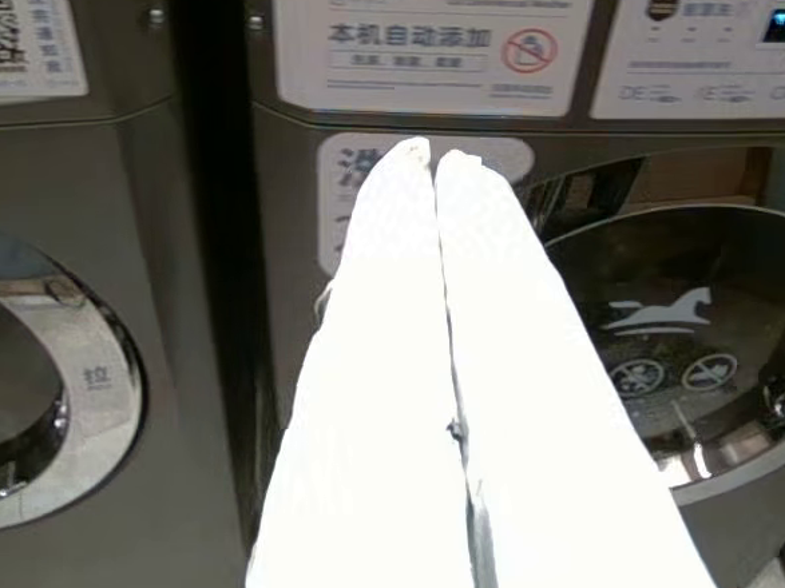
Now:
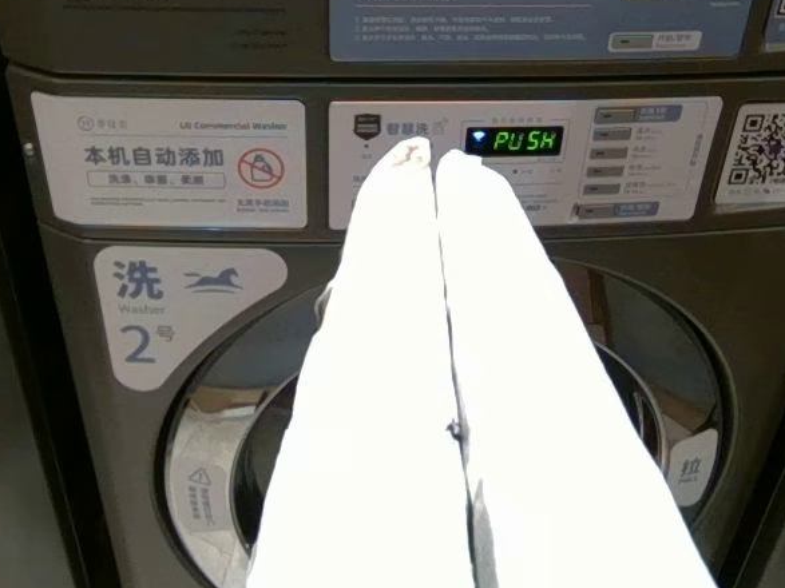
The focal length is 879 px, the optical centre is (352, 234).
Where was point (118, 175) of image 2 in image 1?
[364, 56]
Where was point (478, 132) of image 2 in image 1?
[782, 15]
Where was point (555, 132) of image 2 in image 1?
out of view
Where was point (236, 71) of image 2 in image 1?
out of view
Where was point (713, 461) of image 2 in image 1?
out of view
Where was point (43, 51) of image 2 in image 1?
out of view
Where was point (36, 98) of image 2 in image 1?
out of view
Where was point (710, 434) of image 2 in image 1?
out of view
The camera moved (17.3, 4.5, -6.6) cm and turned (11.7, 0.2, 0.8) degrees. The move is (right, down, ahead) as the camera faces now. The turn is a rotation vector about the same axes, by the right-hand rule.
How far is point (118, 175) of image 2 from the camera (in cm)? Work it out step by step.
Same point in image 1: (364, 56)
Lens distortion: small
Corrected for the turn = (364, 56) rotated by (-11.7, -0.2, -0.8) degrees = (360, 238)
Shift in x = 360 − 118 = 242 px
Pixels from centre = 360 − 352 = 8 px
Depth = (focal length × move right − pixels from centre × move ahead) ÷ shift = (879 × 17.3 − 8 × (-6.6)) ÷ 242 = (15206.7 − (-52.8)) ÷ 242 = 15259.5 ÷ 242 = 63.1 cm
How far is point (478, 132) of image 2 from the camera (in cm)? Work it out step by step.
Same point in image 1: (782, 15)
Lens distortion: small
Corrected for the turn = (782, 15) rotated by (-11.7, -0.2, -0.8) degrees = (764, 193)
Shift in x = 764 − 478 = 286 px
Pixels from centre = 764 − 352 = 412 px
Depth = (focal length × move right − pixels from centre × move ahead) ÷ shift = (879 × 17.3 − 412 × (-6.6)) ÷ 286 = (15206.7 − (-2719.2)) ÷ 286 = 17925.9 ÷ 286 = 62.7 cm
